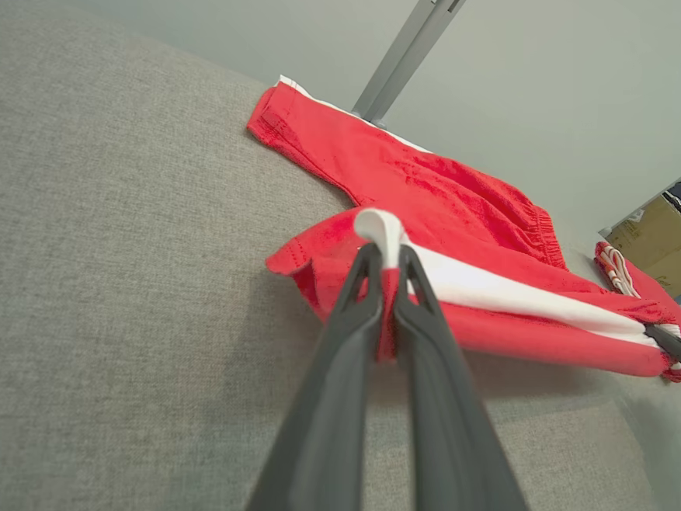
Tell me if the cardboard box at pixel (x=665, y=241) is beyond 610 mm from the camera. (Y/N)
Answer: Y
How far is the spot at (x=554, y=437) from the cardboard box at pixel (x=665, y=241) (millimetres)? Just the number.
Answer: 1154
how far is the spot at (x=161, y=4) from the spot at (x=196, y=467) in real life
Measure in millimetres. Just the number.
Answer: 585
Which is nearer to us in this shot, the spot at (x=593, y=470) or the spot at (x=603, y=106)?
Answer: spot at (x=593, y=470)
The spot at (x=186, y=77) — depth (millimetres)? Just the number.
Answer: 264
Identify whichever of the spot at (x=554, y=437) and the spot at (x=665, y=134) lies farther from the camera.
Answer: spot at (x=665, y=134)
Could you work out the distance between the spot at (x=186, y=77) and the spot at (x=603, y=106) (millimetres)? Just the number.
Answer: 878
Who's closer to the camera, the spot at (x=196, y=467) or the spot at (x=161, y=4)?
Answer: spot at (x=196, y=467)
